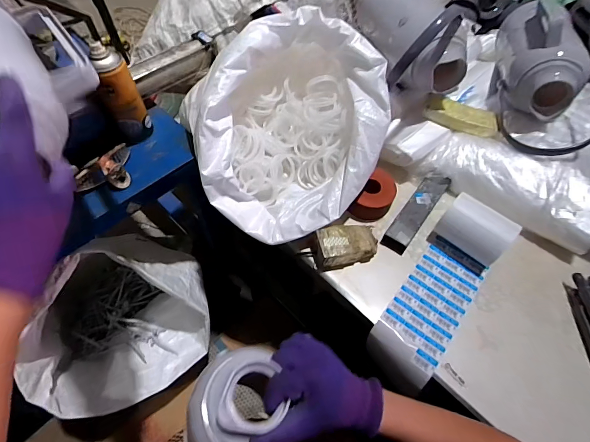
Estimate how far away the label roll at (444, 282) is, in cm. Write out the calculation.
Edges: (489, 207), (387, 375)
Actual span ~ 35.4 cm
Span in the image = sqrt((489 - 387)**2 + (375 - 207)**2) = 197 px
Focal length ~ 330 px
Distance from the camera = focal length * actual span / span in the image = 330 * 35.4 / 197 = 59.3 cm
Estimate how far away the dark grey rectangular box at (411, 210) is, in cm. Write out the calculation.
Edges: (441, 175), (389, 248)
Actual span ~ 17.7 cm
Span in the image = sqrt((441 - 389)**2 + (248 - 175)**2) = 90 px
Distance from the camera = focal length * actual span / span in the image = 330 * 17.7 / 90 = 64.9 cm
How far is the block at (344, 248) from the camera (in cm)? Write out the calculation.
Edges: (311, 249), (377, 249)
Actual span ~ 12.0 cm
Span in the image = 377 - 311 = 66 px
Distance from the camera = focal length * actual span / span in the image = 330 * 12.0 / 66 = 60.0 cm
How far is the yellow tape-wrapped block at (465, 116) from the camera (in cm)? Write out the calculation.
Edges: (426, 106), (498, 129)
Actual span ~ 16.0 cm
Span in the image = sqrt((498 - 426)**2 + (129 - 106)**2) = 76 px
Distance from the camera = focal length * actual span / span in the image = 330 * 16.0 / 76 = 69.5 cm
